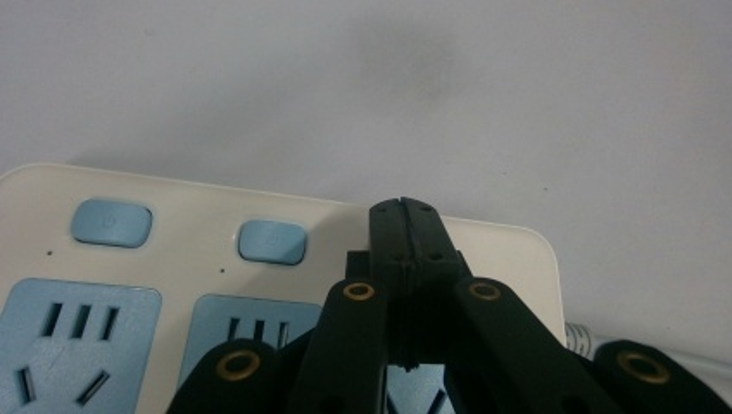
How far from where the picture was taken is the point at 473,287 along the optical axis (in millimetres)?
73

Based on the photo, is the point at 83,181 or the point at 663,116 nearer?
the point at 83,181

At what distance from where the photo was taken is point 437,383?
9.2 cm

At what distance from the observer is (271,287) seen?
10.3cm

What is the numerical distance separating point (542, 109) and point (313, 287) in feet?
0.481

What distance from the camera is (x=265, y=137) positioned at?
150 millimetres

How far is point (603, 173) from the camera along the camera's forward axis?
0.178 m

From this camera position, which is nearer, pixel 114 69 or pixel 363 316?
pixel 363 316

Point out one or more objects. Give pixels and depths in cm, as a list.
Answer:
- cream power strip (285, 226): 10.7 cm

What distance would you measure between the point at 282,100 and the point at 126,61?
63mm

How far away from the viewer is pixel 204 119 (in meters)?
0.148

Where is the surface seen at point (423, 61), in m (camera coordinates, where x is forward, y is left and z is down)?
(0.179, -0.028, -0.070)

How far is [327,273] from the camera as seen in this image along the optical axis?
108 mm

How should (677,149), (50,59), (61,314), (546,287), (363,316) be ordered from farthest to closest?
(677,149), (50,59), (546,287), (61,314), (363,316)

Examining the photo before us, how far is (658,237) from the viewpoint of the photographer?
0.566ft

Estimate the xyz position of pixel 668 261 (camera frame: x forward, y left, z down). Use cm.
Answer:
(16.9, -13.8, 2.5)

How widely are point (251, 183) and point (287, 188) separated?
0.014 meters

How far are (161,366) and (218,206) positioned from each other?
0.043m
